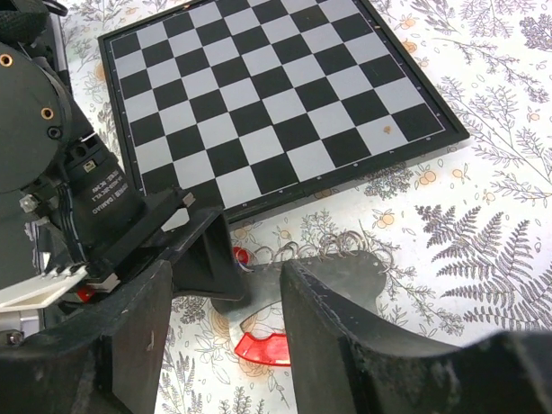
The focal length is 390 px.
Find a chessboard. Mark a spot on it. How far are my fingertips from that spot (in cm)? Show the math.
Where the fingertips would meet: pixel (225, 268), depth ≈ 14.9 cm
Chessboard: pixel (275, 98), depth ≈ 40.4 cm
Ahead = object depth - fingertip depth = 40.4 - 14.9 = 25.5 cm
Right of the fingertips ≈ 5.1 cm
Down from the fingertips ≈ -14.5 cm
Total distance = √(ahead² + right² + down²) = √(25.5² + 5.1² + (-14.5)²) = 29.8 cm
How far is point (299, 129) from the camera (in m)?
0.38
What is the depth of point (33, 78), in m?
0.19
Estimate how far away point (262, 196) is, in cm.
36.1
